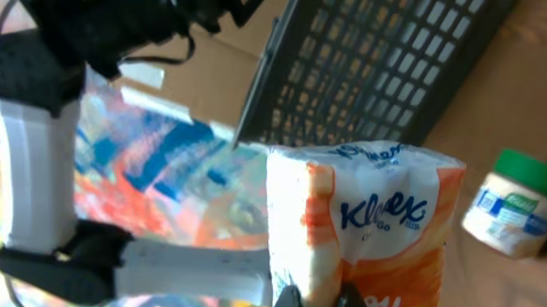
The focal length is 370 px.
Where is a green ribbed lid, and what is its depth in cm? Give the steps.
Location: (539, 176)
Edges: (531, 188), (543, 162)
Apparent size = sqrt((543 - 531)^2 + (188 - 162)^2) = 29 px
Real size ≈ 2.3 cm
Distance from the camera = focal length * real size / apparent size = 370 * 2.3 / 29 = 29.3 cm
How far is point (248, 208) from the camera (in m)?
1.15
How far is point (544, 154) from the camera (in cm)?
36.8
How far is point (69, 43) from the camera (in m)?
0.33
